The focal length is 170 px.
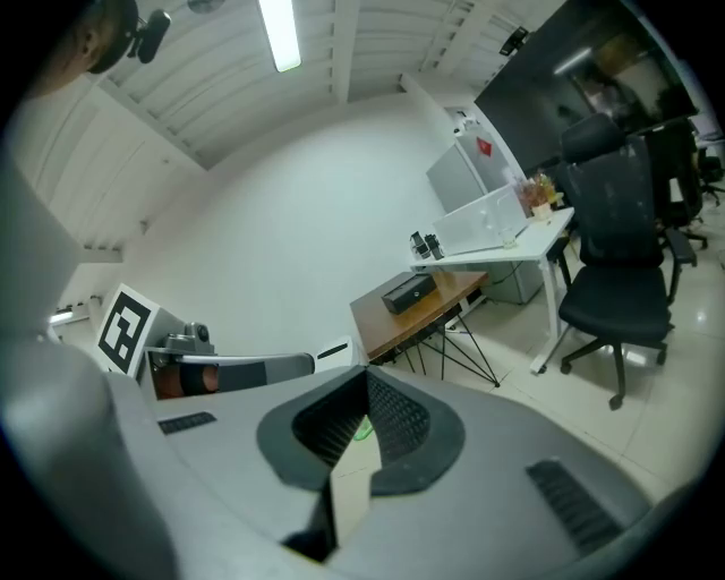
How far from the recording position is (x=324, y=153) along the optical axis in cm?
142.7

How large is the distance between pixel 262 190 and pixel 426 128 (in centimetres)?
194.4

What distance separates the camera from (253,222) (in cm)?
138.5

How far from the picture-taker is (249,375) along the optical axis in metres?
0.11

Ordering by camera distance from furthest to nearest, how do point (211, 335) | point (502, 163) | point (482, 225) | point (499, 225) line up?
1. point (211, 335)
2. point (502, 163)
3. point (482, 225)
4. point (499, 225)

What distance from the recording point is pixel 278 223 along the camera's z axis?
4.659 feet

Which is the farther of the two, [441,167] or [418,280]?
[441,167]

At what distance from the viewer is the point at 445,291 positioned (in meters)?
0.71

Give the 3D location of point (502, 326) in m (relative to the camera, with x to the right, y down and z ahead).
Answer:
(1.153, 0.349, 1.184)

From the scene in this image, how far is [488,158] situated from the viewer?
101.0 cm

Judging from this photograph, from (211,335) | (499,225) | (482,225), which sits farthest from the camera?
(211,335)

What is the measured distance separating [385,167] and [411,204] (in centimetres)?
46.1

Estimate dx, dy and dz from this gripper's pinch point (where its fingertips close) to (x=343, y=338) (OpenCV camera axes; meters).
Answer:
(-0.165, 0.415, 1.363)

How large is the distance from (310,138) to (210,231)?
1367 mm

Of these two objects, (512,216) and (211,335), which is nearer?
(512,216)

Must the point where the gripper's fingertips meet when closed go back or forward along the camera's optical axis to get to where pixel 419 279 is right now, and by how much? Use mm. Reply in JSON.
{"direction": "forward", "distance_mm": 720}

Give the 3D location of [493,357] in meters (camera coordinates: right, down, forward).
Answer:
(0.921, 0.515, 1.000)

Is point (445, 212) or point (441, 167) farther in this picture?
point (445, 212)

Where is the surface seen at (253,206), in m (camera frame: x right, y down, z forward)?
(-1.031, -0.731, 1.373)

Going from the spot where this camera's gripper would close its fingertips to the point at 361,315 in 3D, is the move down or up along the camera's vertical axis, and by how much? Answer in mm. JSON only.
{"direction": "down", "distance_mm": 133}

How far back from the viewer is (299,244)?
4.792ft

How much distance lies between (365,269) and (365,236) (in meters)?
0.30

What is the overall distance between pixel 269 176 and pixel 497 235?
1868mm

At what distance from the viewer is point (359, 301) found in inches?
55.46

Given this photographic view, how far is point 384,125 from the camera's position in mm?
1481

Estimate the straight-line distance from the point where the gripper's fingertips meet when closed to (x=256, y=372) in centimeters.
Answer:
8.1

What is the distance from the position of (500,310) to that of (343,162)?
2.05 m
